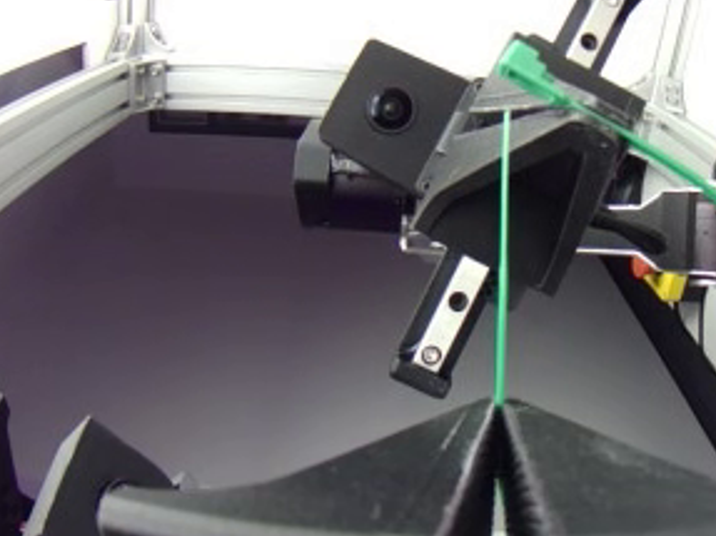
measured depth of the spot at pixel 520,61: 3.8 inches
the spot at pixel 358,16 vs the spot at pixel 43,23 closest: the spot at pixel 43,23
nearer the camera, the spot at pixel 380,31 or the spot at pixel 480,168: the spot at pixel 480,168
the spot at pixel 313,16 depth (from camera): 28.3 inches
3D dist the spot at pixel 43,23 to the spot at pixel 520,61: 25.5 inches
the spot at pixel 190,78 depth estimate: 28.4 inches
Euclidean distance the spot at pixel 313,16 to the spot at pixel 358,16: 2.4 inches
straight-line distance the spot at pixel 480,168 to the spot at pixel 380,31: 26.0 inches
